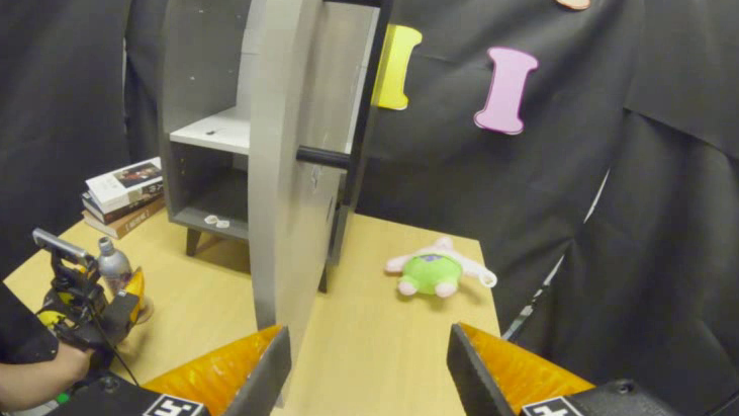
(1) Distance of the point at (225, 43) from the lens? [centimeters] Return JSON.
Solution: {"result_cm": 46.7}
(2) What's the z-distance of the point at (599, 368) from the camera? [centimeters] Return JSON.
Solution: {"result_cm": 61.7}
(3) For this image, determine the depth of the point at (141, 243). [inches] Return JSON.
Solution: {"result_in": 23.1}
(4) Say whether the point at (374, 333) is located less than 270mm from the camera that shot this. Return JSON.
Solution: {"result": false}
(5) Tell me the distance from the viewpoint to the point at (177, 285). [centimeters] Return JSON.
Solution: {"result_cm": 52.2}
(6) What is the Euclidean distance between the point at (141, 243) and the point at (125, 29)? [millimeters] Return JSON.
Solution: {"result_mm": 926}
